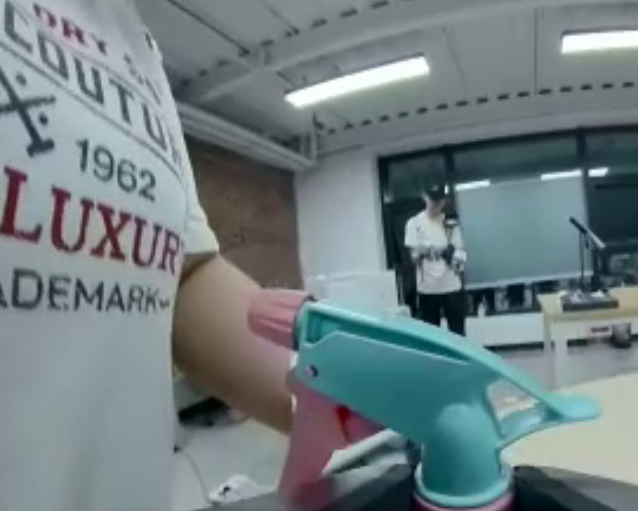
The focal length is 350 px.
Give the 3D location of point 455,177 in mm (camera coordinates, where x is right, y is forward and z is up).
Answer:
(1633, 4202, 1006)

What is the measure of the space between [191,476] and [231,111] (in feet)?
11.238

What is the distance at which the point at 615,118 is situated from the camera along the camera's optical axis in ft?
9.869

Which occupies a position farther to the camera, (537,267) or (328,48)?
(537,267)

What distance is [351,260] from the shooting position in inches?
184.76

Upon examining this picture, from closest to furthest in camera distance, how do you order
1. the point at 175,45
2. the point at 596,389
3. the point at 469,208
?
the point at 596,389 < the point at 175,45 < the point at 469,208

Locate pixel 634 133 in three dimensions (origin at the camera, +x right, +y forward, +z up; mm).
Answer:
(3515, 2994, 1613)

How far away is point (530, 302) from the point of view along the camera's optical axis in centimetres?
365.5

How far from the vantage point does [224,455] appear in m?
2.316

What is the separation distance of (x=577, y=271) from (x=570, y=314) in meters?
2.914

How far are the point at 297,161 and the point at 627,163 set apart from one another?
4.013 metres

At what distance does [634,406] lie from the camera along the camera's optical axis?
348 mm

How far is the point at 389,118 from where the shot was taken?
4309mm

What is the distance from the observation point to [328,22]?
8.443ft

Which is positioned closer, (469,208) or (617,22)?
(617,22)

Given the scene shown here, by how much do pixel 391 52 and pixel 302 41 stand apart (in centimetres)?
79.5

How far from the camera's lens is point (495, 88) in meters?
3.318

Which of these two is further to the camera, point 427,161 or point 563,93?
point 427,161

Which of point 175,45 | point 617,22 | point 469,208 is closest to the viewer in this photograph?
point 617,22

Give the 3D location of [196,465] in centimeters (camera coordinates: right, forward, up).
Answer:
(-87.6, 221.8, -130.3)

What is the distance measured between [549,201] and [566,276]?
0.947 m

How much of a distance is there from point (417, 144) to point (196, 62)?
2.653 m

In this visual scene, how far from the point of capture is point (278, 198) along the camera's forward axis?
4821 millimetres
